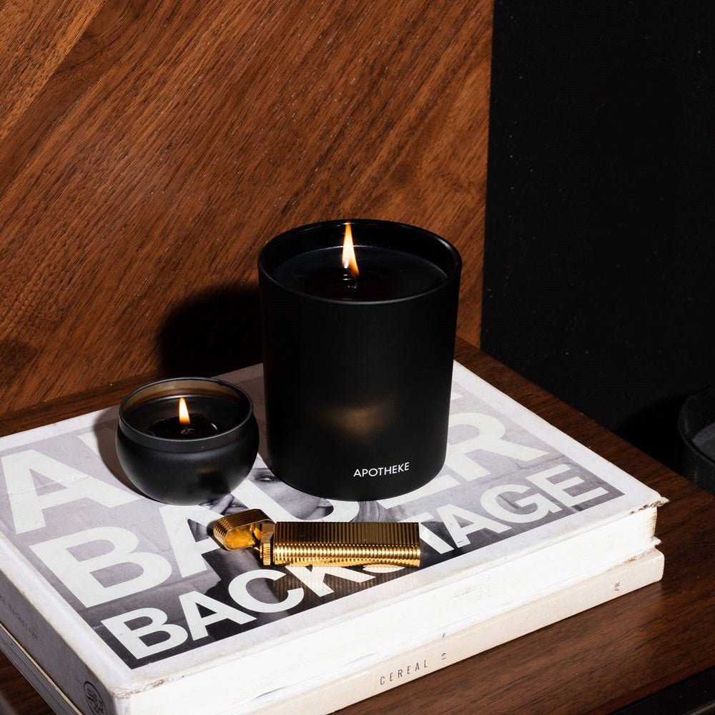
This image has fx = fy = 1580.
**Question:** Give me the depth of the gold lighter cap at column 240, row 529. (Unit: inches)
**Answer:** The gold lighter cap at column 240, row 529 sits about 25.2 in away.

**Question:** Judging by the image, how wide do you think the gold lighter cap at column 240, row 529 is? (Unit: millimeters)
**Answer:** Best guess: 15 mm.

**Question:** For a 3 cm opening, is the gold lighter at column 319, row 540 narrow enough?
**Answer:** yes

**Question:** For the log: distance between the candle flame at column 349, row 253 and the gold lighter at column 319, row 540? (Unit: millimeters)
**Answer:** About 124 mm.

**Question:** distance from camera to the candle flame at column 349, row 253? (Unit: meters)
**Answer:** Roughly 0.670 m from the viewpoint.

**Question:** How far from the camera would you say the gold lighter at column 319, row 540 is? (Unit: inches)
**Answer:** That's 24.8 in.

